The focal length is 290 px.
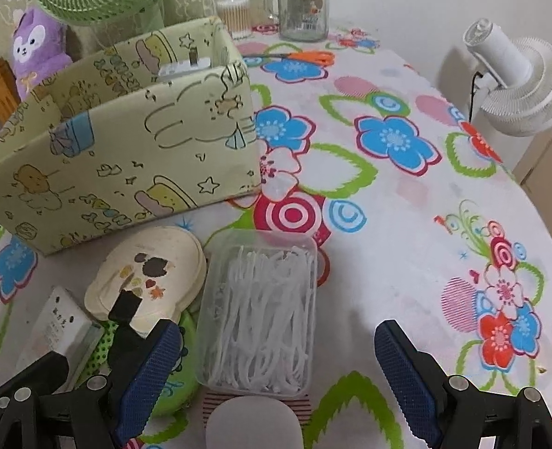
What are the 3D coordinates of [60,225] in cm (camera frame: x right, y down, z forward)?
(-15.2, -0.3, 16.0)

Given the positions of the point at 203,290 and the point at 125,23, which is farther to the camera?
the point at 125,23

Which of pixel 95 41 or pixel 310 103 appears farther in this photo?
pixel 95 41

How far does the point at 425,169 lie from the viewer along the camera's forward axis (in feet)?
0.707

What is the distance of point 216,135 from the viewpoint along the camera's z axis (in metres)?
0.150

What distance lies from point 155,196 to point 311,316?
0.118 m

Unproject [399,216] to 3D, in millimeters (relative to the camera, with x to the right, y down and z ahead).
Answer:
(87, -7, 189)

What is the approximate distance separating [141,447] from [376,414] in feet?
0.432

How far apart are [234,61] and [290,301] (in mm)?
126

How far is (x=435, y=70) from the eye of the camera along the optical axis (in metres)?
0.591

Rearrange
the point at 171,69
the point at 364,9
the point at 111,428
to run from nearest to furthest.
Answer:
the point at 111,428 → the point at 171,69 → the point at 364,9

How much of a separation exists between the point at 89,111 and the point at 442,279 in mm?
225

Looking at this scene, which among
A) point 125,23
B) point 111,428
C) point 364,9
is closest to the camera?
point 111,428

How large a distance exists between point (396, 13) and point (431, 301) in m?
0.628

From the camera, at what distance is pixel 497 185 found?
0.206 meters

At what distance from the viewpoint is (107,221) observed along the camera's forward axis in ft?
0.571

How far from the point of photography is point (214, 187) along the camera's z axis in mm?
181

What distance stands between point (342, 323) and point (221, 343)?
0.067 m

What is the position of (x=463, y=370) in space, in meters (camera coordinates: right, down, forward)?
(0.112, 0.083, 0.126)

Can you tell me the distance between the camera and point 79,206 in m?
0.154

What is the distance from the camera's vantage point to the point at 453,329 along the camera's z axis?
14.1cm

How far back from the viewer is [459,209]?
0.191 metres

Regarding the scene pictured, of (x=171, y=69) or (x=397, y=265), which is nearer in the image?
(x=397, y=265)
